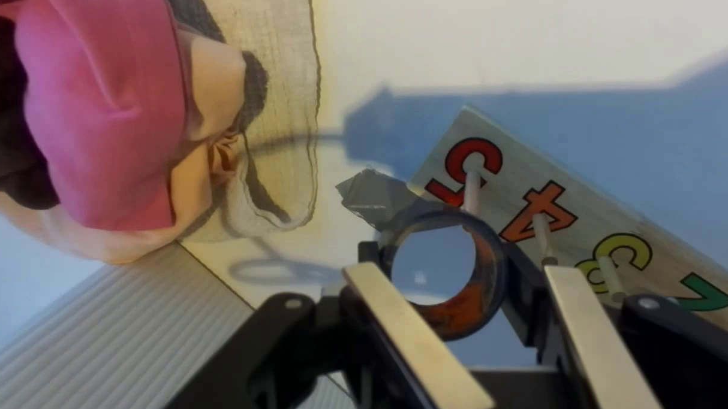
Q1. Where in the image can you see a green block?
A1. Not found.

Q2. Depth of the numbered board at x=513, y=175 from the viewer (cm)? A rough figure will do.
A2. 22 cm.

Q3. What's the length of the vector from pixel x=117, y=302 to pixel x=17, y=244 (cm)? A rough figure will do.
A3. 20 cm.

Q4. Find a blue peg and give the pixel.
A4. Not visible.

Q5. end peg visible? (yes/no)
A5. Yes.

